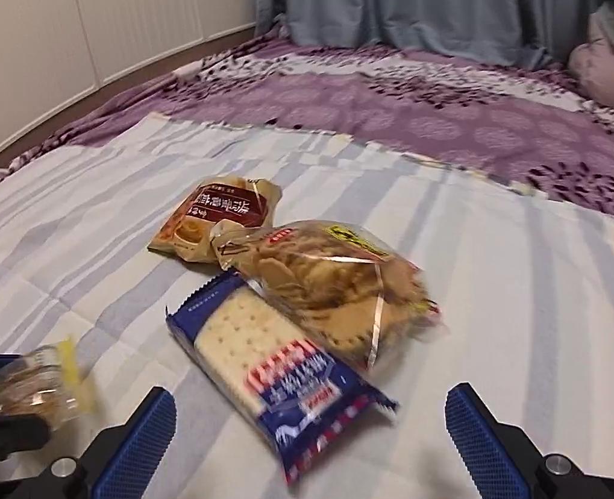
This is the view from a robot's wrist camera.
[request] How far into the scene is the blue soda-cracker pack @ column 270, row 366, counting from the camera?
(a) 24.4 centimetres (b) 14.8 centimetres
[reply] b
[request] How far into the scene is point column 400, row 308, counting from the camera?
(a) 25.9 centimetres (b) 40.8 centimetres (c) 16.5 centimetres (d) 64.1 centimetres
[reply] c
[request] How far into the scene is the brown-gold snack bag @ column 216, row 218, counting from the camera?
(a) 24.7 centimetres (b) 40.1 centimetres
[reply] a
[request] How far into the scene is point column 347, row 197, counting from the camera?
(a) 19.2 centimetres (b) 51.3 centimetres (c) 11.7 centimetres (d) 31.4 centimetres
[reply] d
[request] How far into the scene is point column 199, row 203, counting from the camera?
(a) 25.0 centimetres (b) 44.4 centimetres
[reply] a
